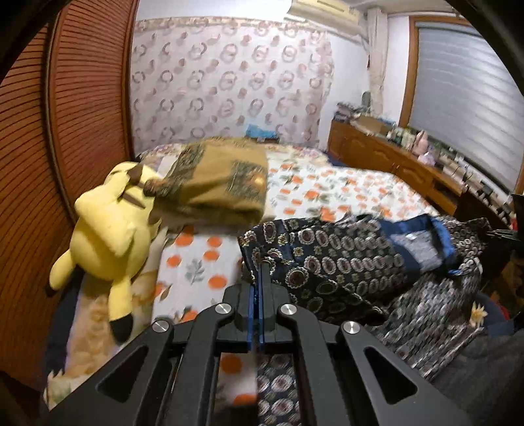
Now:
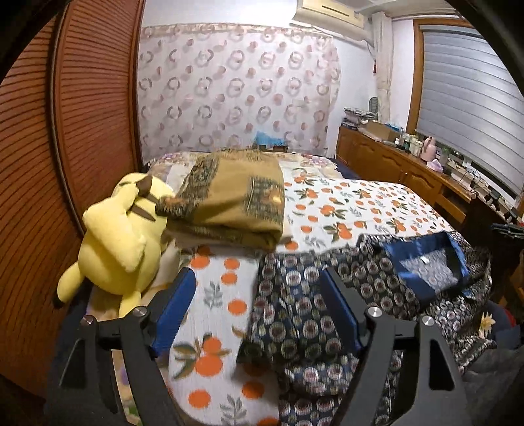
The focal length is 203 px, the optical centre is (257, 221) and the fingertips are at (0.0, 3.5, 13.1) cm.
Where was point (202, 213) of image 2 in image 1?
[186, 193]
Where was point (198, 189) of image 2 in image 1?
[184, 173]
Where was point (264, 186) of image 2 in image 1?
[248, 169]
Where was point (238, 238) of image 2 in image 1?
[221, 217]
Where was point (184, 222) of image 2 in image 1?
[169, 202]
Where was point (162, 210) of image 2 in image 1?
[149, 191]
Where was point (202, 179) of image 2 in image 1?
[188, 163]
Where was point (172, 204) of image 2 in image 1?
[158, 186]
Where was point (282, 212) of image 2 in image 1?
[264, 193]
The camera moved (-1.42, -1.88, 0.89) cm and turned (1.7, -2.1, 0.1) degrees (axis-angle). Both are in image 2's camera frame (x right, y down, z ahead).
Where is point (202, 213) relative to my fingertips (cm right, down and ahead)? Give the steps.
Same point in image 1: (186, 193)
Lens distortion: too large to triangulate
Estimated depth ≈ 25.2 cm
Right of the camera ≈ -7.0 cm
Down from the camera ≈ -0.9 cm
Offset = (right, down, depth) − fingertips = (-7.0, -0.9, 25.2) − (0.0, 3.5, 13.1) = (-7.0, -4.4, 12.1) cm
Would the fingertips close on that exact spot? no
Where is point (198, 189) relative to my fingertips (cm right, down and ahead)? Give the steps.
Same point in image 1: (184, 173)
Lens distortion: too large to triangulate
Estimated depth ≈ 28.8 cm
Right of the camera ≈ -8.7 cm
Down from the camera ≈ -4.6 cm
Offset = (right, down, depth) − fingertips = (-8.7, -4.6, 28.8) − (0.0, 3.5, 13.1) = (-8.7, -8.1, 15.7) cm
Would the fingertips close on that exact spot? no
